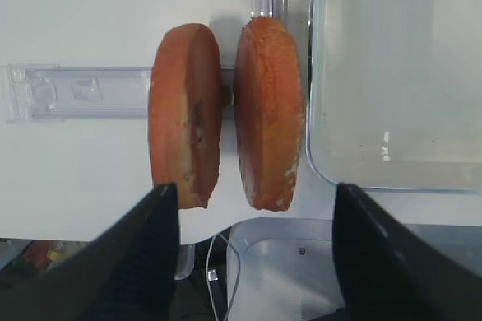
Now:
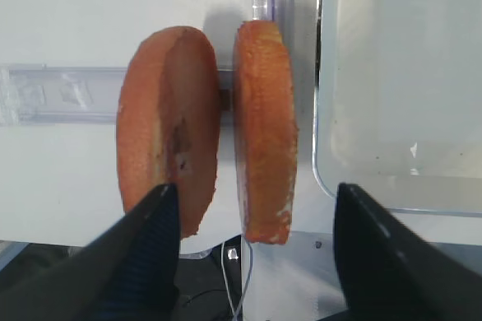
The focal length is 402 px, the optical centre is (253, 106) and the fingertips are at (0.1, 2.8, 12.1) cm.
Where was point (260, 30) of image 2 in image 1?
[268, 23]
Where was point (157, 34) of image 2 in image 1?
[178, 28]
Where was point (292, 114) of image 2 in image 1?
[299, 86]
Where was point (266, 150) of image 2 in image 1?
[278, 115]
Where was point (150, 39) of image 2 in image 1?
[173, 30]
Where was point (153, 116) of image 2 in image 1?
[181, 91]
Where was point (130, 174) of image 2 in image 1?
[160, 140]
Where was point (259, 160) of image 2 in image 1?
[272, 123]
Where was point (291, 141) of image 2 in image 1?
[298, 108]
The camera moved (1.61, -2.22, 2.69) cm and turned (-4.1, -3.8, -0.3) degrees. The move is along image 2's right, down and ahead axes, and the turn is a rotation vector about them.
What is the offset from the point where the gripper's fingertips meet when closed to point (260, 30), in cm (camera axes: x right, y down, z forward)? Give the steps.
Same point in image 1: (268, 23)
Lens distortion: small
With the camera's turn undone = (268, 23) rotated by (4.1, 3.8, 0.3) degrees = (296, -8)
Disparity in y = -8 - 30 = -38 px
Pixels from centre = -8 - 106 = -114 px
Depth = (focal length * move down - pixels from centre * move ahead) / disparity = (402 * (-2.22) - (-114) * 2.69) / (-38) = (-892.44 - (-306.66)) / (-38) = -585.78 / (-38) = 15.4 cm
Right of the camera = (x - centre x) * depth / focal length = (260 - 253) * 15.4 / 402 = 0.3 cm
Down from the camera = (y - centre y) * depth / focal length = (30 - 106) * 15.4 / 402 = -2.9 cm
From the fingertips = (right, down, depth) - fingertips = (0.3, -2.9, 15.4) - (0.1, 2.8, 12.1) = (0.2, -5.7, 3.3) cm
Between the fingers? no
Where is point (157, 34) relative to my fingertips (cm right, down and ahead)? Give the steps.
Same point in image 1: (178, 28)
Lens distortion: small
With the camera's turn undone = (178, 28) rotated by (4.1, 3.8, 0.3) degrees = (205, -2)
Disparity in x = 205 - 157 = 48 px
Pixels from centre = 205 - 253 = -48 px
Depth = (focal length * move right - pixels from centre * move ahead) / disparity = (402 * 1.61 - (-48) * 2.69) / 48 = (647.22 - (-129.12)) / 48 = 776.34 / 48 = 16.2 cm
Right of the camera = (x - centre x) * depth / focal length = (157 - 253) * 16.2 / 402 = -3.9 cm
Down from the camera = (y - centre y) * depth / focal length = (34 - 106) * 16.2 / 402 = -2.9 cm
From the fingertips = (right, down, depth) - fingertips = (-3.9, -2.9, 16.2) - (0.1, 2.8, 12.1) = (-4.0, -5.7, 4.1) cm
Between the fingers? no
